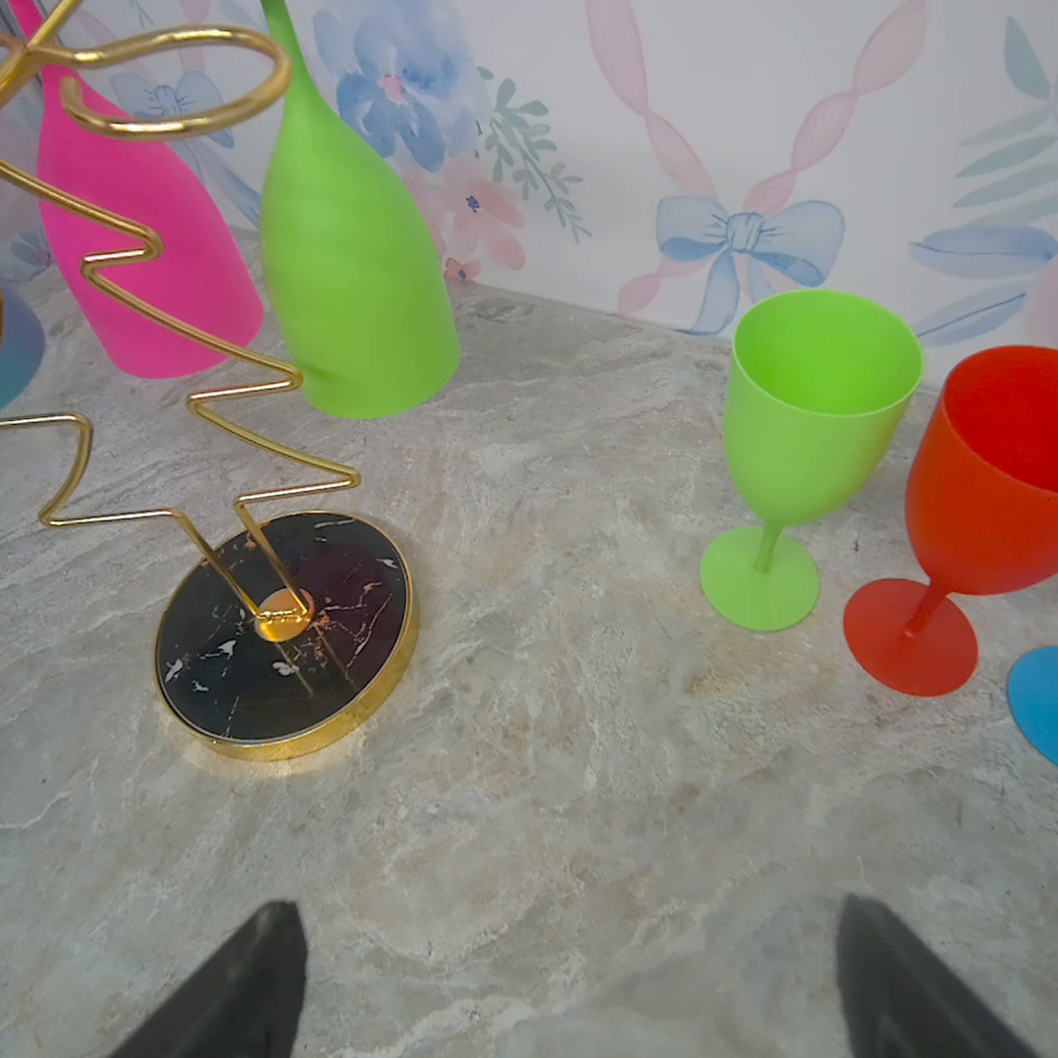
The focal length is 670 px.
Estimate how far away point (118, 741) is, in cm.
39.1
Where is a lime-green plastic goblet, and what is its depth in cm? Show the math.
Pixel: (825, 374)
Opposite edges: (710, 603), (856, 296)
Size in the image = √((856 - 710)² + (603 - 296)²) = 340 px
True size ≈ 18.5 cm
Depth = focal length · true size / size in the image = 670 · 18.5 / 340 = 36.5 cm
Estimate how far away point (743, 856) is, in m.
0.340
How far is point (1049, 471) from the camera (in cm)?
31.4
